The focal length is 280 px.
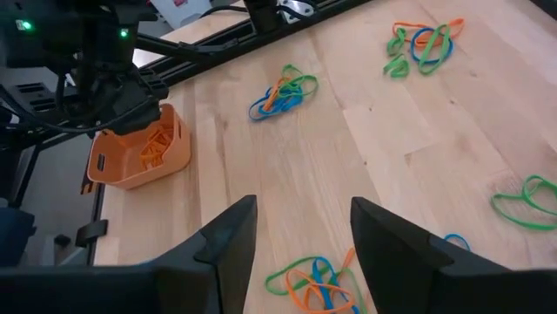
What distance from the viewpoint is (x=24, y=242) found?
101.0 centimetres

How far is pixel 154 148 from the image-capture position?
1.543ft

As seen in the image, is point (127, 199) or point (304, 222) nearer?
point (304, 222)

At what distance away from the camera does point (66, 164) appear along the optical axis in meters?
1.922

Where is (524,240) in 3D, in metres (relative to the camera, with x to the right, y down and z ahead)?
(0.237, 0.078, 0.269)

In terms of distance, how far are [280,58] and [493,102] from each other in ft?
1.068

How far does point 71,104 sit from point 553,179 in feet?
1.775

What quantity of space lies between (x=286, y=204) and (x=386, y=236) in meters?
0.291

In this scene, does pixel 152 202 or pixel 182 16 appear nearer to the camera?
pixel 152 202

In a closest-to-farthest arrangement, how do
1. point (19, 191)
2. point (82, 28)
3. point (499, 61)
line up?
point (82, 28) < point (499, 61) < point (19, 191)

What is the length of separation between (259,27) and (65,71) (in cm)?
32.2

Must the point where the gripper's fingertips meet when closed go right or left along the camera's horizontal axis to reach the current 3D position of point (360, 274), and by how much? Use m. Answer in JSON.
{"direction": "right", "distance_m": 0.077}

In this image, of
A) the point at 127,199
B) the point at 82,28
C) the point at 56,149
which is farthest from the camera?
the point at 56,149

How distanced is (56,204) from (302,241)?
202.8cm

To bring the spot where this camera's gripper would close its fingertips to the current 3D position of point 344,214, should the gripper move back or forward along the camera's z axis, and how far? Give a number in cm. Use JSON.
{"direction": "forward", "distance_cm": 22.8}

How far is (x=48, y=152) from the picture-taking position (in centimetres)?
206.5

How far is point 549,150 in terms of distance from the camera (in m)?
0.299

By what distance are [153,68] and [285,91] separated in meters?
0.313

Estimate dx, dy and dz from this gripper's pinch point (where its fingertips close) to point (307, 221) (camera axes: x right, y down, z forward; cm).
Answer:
(2.4, 5.9, 23.7)

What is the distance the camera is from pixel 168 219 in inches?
16.28

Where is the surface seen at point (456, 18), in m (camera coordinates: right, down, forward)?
(0.270, -0.213, 0.424)

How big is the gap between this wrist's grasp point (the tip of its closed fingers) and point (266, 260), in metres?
0.253

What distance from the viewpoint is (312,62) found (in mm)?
476

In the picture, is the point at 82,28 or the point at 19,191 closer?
the point at 82,28

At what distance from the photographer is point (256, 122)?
0.450m

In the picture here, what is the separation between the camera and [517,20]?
38.8cm

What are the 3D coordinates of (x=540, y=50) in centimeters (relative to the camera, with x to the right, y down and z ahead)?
(33.4, -13.9, 35.6)
